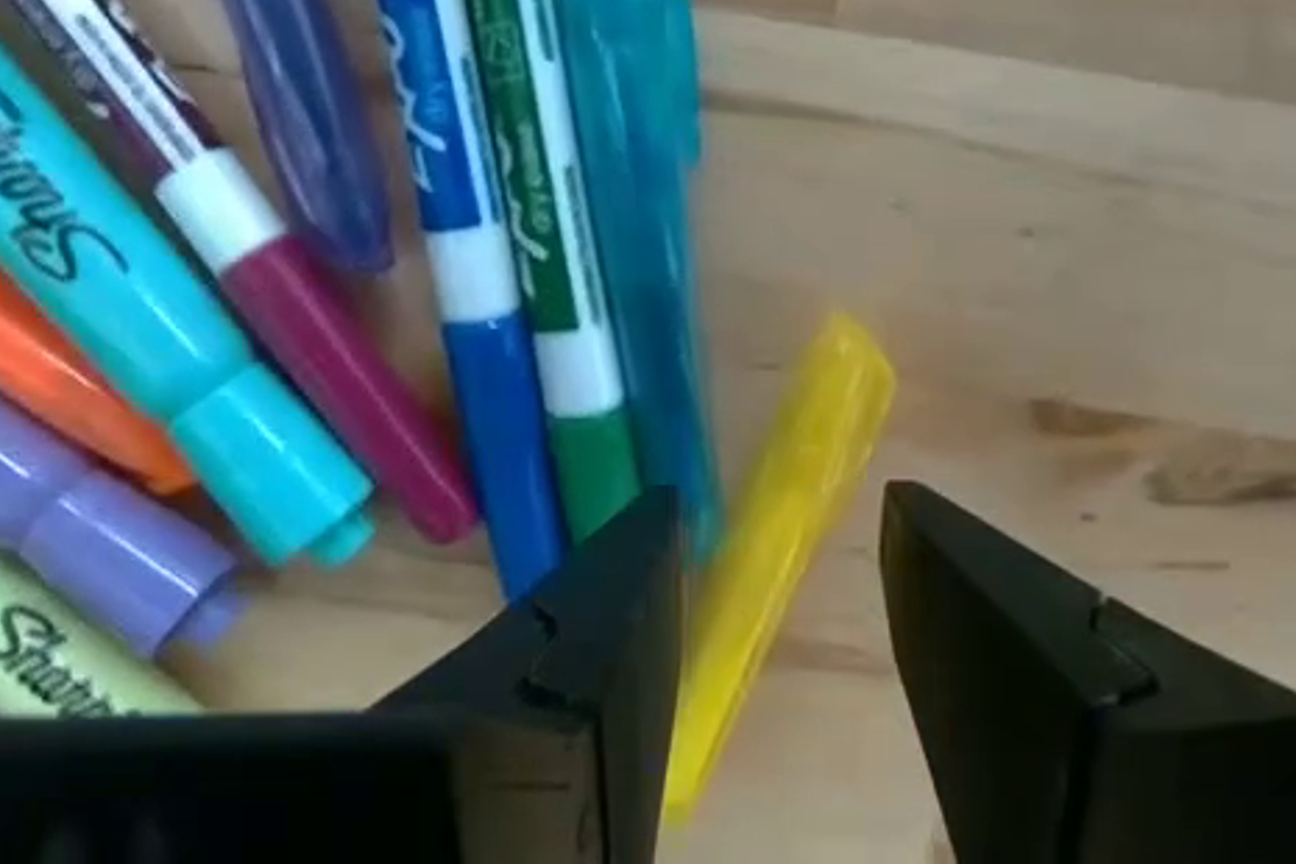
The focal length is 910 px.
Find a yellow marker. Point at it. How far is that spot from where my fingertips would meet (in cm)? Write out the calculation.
Where the fingertips would meet: at (791, 519), depth ≈ 10.9 cm
Yellow marker: at (792, 430), depth ≈ 12.5 cm
Ahead = object depth − fingertip depth = 12.5 − 10.9 = 1.6 cm
Right of the fingertips ≈ 0.2 cm
Down from the fingertips ≈ -0.9 cm
Distance = √(ahead² + right² + down²) = √(1.6² + 0.2² + (-0.9)²) = 1.8 cm
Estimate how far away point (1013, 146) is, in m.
0.120
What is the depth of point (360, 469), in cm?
12.7
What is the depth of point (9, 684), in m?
0.128
